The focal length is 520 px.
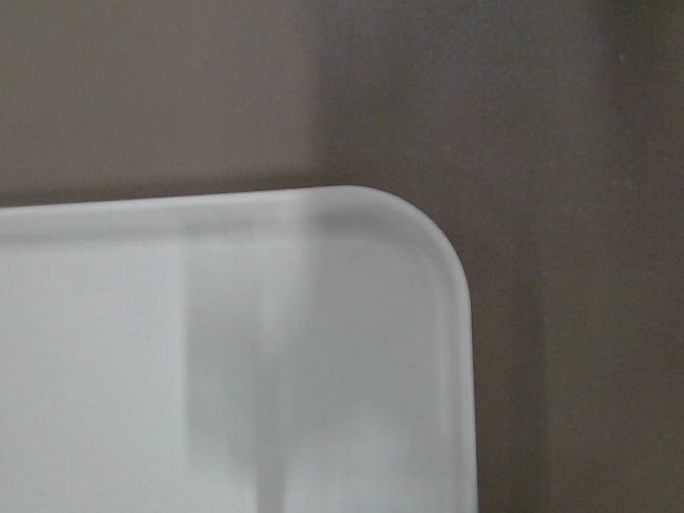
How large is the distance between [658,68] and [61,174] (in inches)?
7.43

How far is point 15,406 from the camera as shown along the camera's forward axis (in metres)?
0.176

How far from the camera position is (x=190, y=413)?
0.165 metres

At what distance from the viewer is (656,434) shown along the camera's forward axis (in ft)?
0.463

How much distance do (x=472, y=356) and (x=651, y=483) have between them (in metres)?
0.059

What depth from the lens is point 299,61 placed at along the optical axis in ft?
0.531

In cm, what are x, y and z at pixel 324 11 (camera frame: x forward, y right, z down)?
(16.1, -0.6, -7.6)

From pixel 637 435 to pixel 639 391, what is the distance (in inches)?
0.48

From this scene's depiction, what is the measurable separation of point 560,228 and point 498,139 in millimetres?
31

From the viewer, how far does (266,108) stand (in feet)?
0.537

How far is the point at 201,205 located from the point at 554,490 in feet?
0.443

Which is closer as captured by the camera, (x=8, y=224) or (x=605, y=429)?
(x=605, y=429)

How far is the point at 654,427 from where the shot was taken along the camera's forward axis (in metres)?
0.141

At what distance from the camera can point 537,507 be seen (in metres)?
0.146

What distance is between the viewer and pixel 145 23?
172 mm

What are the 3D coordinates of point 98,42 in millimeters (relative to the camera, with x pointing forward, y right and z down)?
(175, -82, -73)

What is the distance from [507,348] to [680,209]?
0.061 metres

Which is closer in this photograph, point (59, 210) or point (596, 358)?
point (596, 358)

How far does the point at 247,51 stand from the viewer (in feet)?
0.542

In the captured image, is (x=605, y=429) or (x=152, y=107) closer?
(x=605, y=429)

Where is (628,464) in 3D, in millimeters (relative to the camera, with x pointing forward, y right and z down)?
(142, 80, 58)
